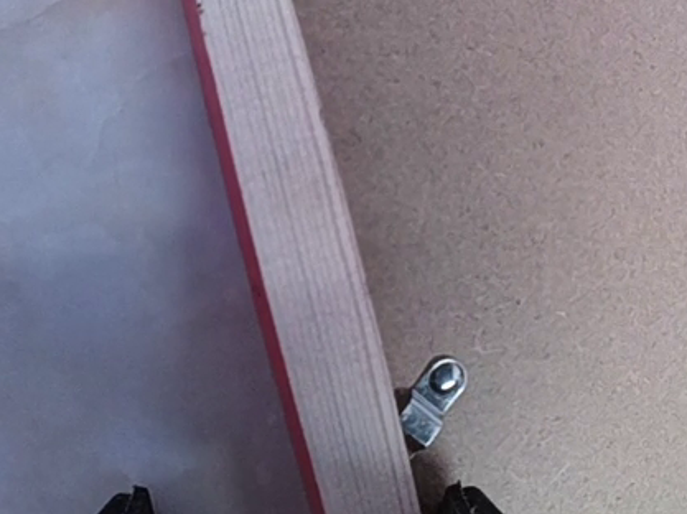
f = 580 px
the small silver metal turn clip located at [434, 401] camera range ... 0.106 m
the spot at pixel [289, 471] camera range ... 0.102 m
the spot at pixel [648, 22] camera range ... 0.119 m
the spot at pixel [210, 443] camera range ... 0.099 m
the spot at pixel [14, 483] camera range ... 0.089 m
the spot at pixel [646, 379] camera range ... 0.120 m
